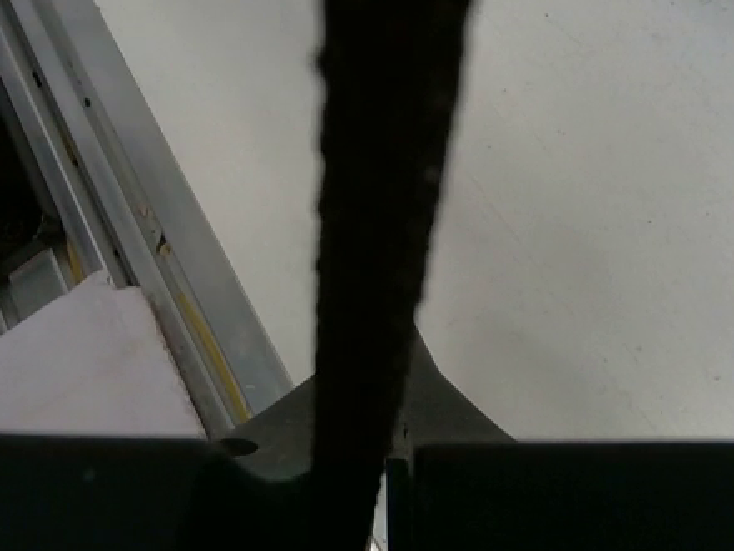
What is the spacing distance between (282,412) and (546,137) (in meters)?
0.173

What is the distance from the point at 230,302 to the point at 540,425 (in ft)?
0.399

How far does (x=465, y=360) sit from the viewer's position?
0.219 metres

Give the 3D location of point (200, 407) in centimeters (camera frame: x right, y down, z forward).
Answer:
(-6.0, 4.8, 24.4)

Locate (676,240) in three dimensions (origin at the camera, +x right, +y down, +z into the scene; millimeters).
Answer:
(103, -12, 209)

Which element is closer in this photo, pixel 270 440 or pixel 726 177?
pixel 270 440

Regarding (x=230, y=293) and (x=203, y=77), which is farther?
(x=203, y=77)

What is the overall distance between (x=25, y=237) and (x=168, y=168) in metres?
0.064

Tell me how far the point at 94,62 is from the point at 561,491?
1.066ft

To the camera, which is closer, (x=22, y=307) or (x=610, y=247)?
(x=610, y=247)

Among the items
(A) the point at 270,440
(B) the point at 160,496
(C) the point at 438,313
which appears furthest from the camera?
(C) the point at 438,313

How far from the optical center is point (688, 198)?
0.211m

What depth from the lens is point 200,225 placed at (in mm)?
263

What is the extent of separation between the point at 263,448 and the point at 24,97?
0.958ft

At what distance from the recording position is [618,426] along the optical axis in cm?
20.0

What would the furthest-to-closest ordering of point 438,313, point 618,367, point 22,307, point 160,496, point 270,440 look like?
point 22,307, point 438,313, point 618,367, point 270,440, point 160,496

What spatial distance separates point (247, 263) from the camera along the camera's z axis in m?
0.250

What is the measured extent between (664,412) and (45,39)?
32.0cm

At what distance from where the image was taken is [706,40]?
0.733ft

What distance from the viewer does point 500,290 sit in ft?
0.726

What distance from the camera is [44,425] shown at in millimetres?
256

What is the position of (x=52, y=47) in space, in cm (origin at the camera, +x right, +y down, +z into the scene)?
(-15.1, -11.0, 32.1)

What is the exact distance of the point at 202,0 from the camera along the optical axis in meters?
0.291
